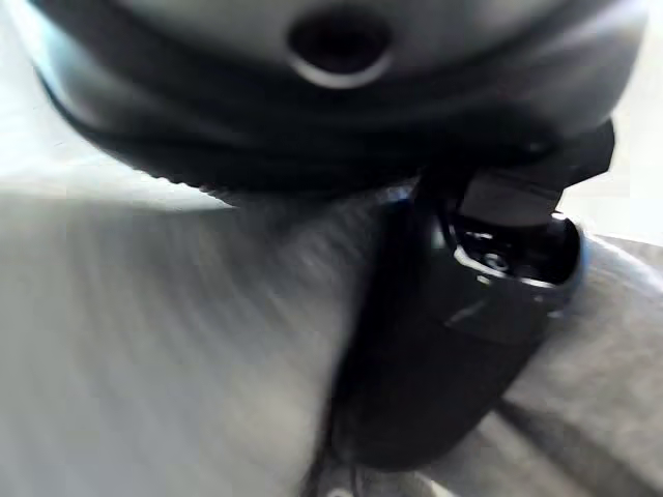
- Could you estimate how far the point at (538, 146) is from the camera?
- About 2.4in
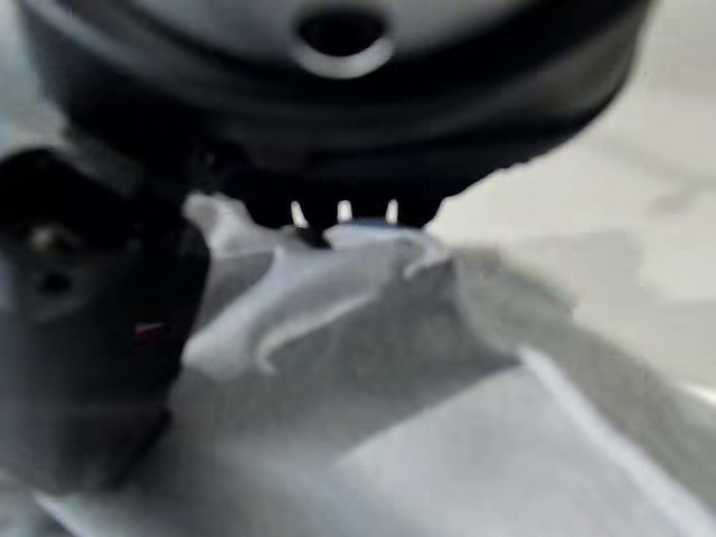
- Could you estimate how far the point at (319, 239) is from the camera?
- About 5.4in
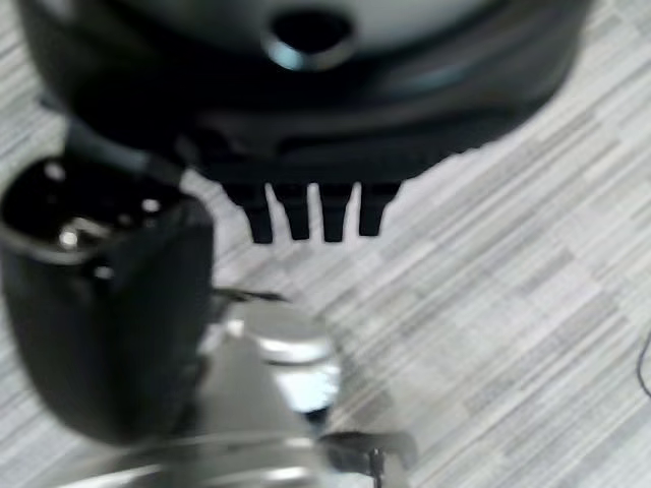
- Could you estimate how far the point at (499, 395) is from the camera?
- About 25.8in
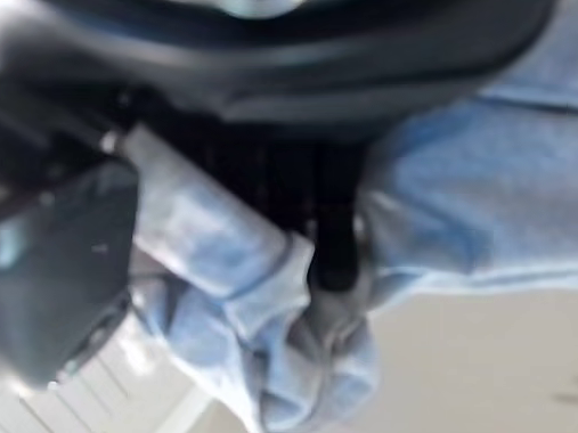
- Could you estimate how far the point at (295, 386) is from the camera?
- About 3.2in
